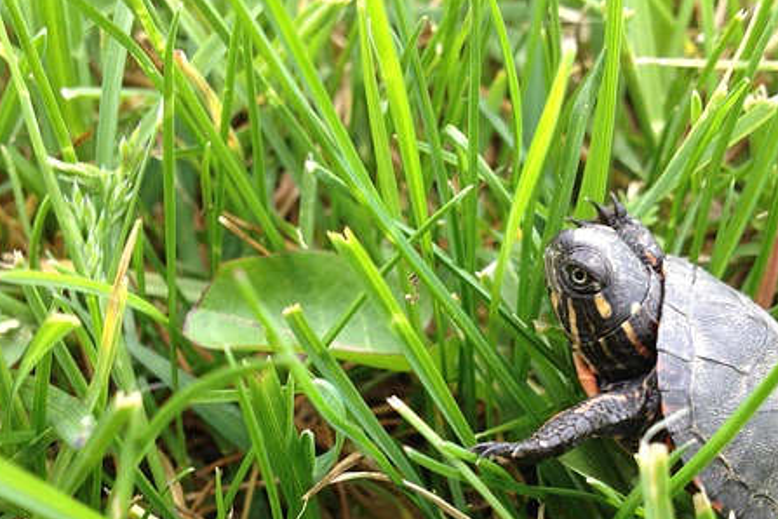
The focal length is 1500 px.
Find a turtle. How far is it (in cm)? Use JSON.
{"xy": [674, 368], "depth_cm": 12.6}
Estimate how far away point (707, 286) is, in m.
0.128
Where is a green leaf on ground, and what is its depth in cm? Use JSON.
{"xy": [286, 291], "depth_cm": 13.3}
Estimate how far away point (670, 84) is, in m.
0.149
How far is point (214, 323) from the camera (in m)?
0.128
